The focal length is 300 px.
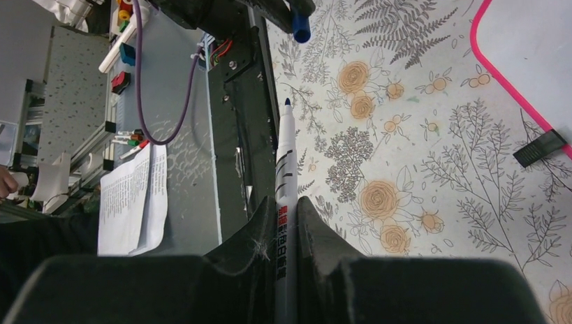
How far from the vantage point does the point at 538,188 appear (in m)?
0.229

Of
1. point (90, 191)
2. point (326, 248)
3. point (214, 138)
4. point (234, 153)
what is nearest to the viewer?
point (326, 248)

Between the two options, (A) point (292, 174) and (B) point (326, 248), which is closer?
(B) point (326, 248)

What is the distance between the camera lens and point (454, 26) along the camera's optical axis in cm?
29.3

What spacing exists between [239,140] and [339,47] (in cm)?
19.3

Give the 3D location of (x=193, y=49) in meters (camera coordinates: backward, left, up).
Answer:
(-0.602, 0.183, 0.224)

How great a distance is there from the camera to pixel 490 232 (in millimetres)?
244

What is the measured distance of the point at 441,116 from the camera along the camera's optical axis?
285mm

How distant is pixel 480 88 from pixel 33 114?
2.356 m

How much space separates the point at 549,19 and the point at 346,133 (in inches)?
7.63

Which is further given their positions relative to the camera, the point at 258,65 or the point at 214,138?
the point at 214,138

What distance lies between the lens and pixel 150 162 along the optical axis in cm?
61.4

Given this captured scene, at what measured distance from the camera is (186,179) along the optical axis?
0.530 metres

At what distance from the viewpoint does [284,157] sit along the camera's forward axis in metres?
0.144

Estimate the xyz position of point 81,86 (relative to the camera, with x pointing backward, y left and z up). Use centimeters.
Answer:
(-205.9, 139.8, 51.3)

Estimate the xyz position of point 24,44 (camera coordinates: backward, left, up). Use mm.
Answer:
(-1939, 1674, 754)

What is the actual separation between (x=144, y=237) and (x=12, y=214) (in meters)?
0.663

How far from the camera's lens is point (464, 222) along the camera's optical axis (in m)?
0.257

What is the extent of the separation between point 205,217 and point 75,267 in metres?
0.463

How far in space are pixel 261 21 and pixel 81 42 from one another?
229.6cm

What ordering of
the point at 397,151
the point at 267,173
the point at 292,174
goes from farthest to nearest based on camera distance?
the point at 267,173, the point at 397,151, the point at 292,174

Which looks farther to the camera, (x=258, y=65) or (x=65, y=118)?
(x=65, y=118)

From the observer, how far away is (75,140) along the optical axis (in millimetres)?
1908
